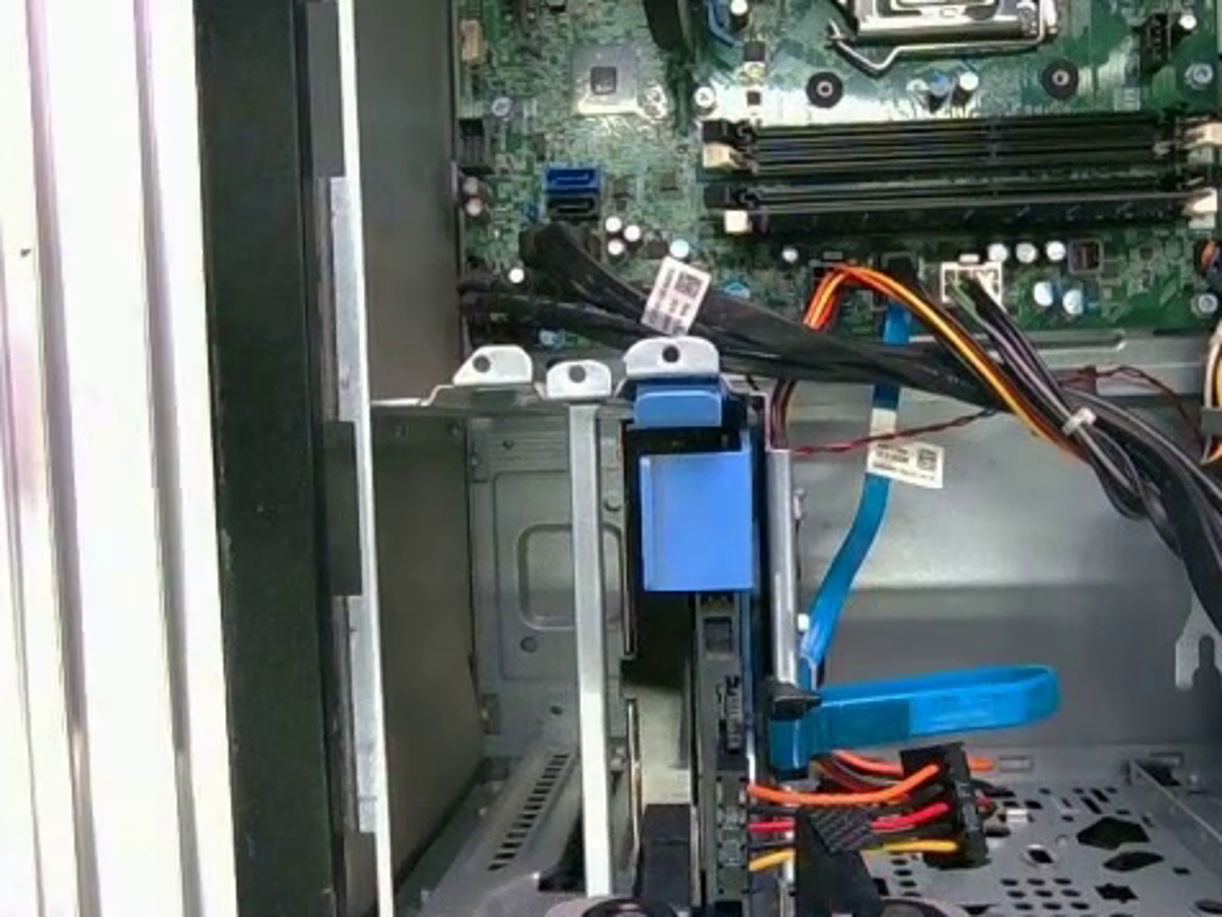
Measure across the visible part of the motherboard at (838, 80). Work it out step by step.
Real size ≈ 24.5 cm
Edges: (458, 80), (1220, 80)
Size in the image = 1220 - 458 = 762 px
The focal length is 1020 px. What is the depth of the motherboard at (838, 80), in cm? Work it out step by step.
Depth = focal length · real size / size in the image = 1020 · 24.5 / 762 = 32.8 cm
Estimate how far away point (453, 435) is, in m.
0.331
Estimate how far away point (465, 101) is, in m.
0.334
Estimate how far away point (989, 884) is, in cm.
27.1
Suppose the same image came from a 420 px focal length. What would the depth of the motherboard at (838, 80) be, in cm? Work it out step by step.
Depth = focal length · real size / size in the image = 420 · 24.5 / 762 = 13.5 cm
